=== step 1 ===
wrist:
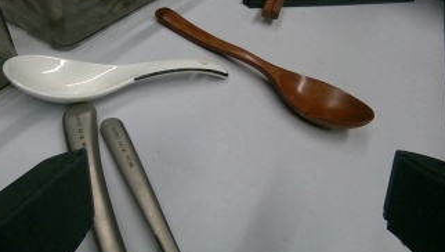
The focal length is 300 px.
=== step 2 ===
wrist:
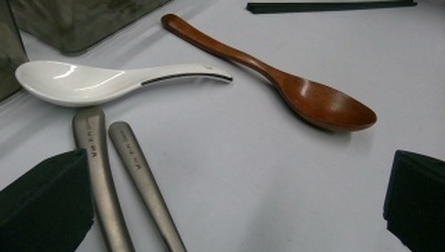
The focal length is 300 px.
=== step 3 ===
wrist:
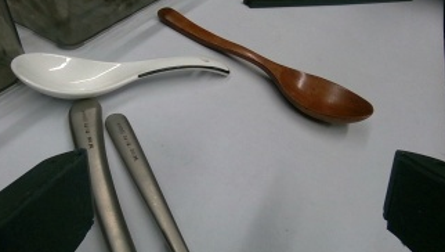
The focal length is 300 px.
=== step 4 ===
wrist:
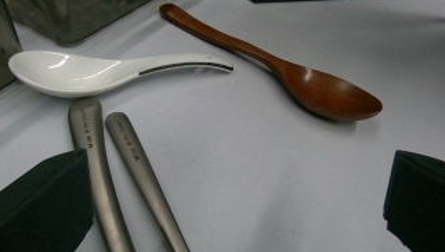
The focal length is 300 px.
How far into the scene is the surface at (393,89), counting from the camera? around 9.5 inches
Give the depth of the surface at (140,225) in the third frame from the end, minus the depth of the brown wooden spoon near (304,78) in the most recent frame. -2.8 inches
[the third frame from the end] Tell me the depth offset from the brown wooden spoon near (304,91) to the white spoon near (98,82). around -1.2 inches
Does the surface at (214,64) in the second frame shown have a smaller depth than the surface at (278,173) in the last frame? no
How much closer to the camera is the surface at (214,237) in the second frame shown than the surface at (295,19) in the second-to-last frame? 6.4 inches
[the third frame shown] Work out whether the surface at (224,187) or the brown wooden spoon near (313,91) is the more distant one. the brown wooden spoon near (313,91)
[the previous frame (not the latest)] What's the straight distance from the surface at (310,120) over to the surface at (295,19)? around 5.6 inches
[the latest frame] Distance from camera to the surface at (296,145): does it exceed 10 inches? no
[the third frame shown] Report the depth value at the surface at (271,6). around 12.3 inches
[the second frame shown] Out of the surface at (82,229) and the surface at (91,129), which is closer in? the surface at (82,229)
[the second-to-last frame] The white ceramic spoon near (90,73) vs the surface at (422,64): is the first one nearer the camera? yes
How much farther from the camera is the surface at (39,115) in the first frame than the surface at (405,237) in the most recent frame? 3.5 inches
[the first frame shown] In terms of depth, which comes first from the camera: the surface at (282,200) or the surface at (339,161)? the surface at (282,200)
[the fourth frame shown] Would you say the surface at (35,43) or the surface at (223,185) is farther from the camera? the surface at (35,43)
